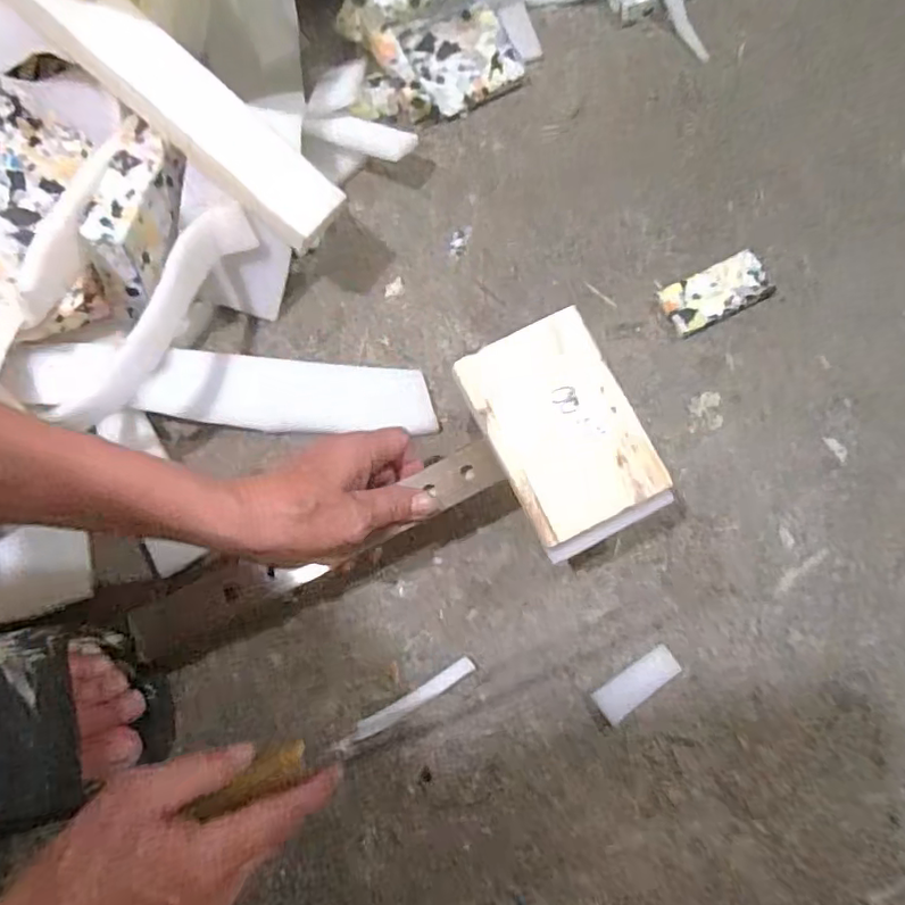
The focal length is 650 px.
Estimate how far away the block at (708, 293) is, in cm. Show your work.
Opposite edges: (666, 316), (765, 268)
True span ≈ 9.1 cm
Apparent span = √((765 - 666)² + (316 - 268)²) = 110 px
Distance from the camera = focal length · true span / apparent span = 650 · 9.1 / 110 = 53.8 cm
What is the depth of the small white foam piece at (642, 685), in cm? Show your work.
Opposite edges: (600, 713), (674, 657)
True span ≈ 6.4 cm
Apparent span = √((674 - 600)² + (713 - 657)²) = 93 px
Distance from the camera = focal length · true span / apparent span = 650 · 6.4 / 93 = 44.7 cm
